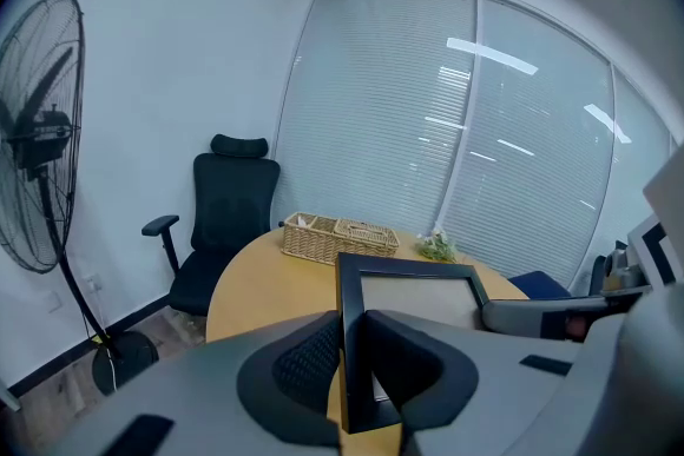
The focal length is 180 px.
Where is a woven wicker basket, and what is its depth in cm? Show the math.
Location: (317, 242)
Edges: (284, 233), (395, 250)
Size in pixels = sqrt((395 - 284)^2 + (250 - 233)^2) = 112 px
Real size ≈ 28.5 cm
Depth = focal length * real size / size in pixels = 180 * 28.5 / 112 = 45.8 cm
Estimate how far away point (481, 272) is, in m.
0.614
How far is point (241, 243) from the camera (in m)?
0.916
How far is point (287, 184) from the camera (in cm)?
108.2
